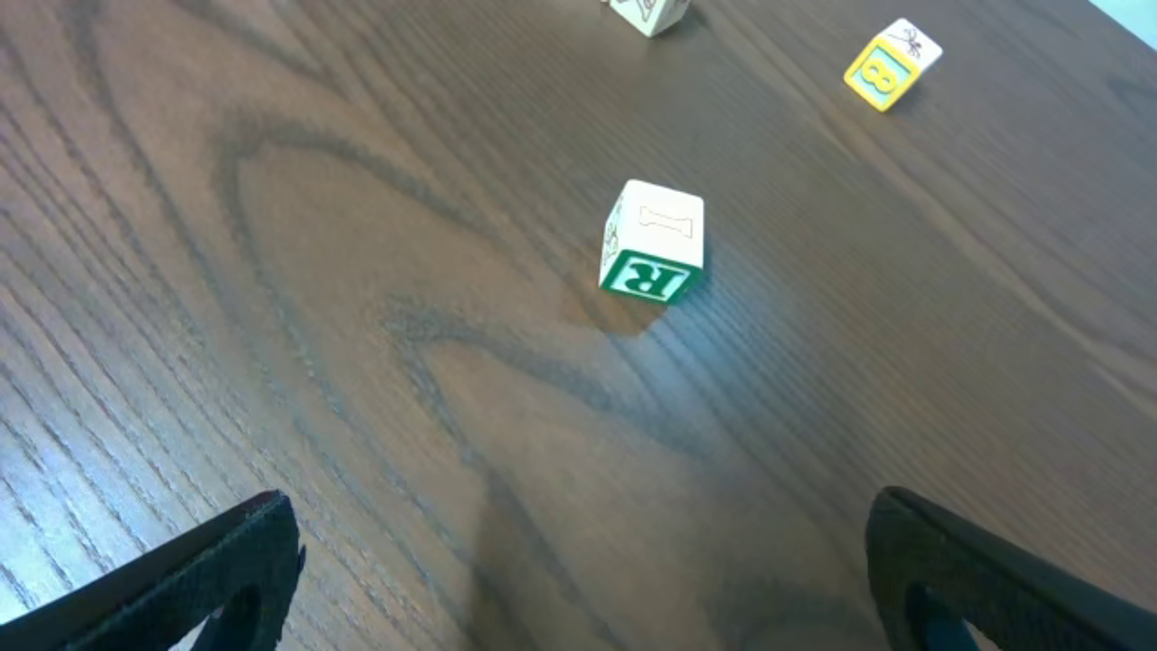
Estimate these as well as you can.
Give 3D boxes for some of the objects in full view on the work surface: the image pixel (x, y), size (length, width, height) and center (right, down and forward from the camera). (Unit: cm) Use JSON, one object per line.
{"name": "white toy block", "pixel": [655, 235], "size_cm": [3.3, 3.2, 3.0], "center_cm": [2.4, -2.8, 21.7]}

